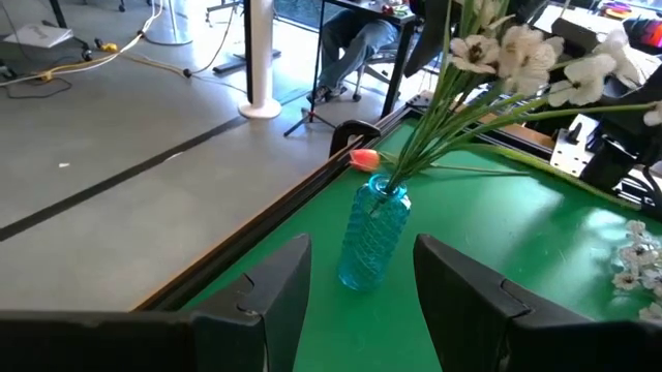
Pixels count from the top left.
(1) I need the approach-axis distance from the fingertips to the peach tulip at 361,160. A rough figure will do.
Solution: 16 in
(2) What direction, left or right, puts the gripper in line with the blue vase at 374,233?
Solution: Right
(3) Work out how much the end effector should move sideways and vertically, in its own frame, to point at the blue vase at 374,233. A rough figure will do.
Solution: Right 1 in / down 4 in
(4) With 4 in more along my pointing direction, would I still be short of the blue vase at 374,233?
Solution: Yep
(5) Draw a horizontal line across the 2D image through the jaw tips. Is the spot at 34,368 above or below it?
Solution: Below
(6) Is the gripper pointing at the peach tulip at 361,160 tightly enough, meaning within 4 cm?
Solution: Nope
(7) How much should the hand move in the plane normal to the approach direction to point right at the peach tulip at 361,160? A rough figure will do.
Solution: Right 1 in / down 3 in
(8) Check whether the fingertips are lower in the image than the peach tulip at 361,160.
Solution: Yep
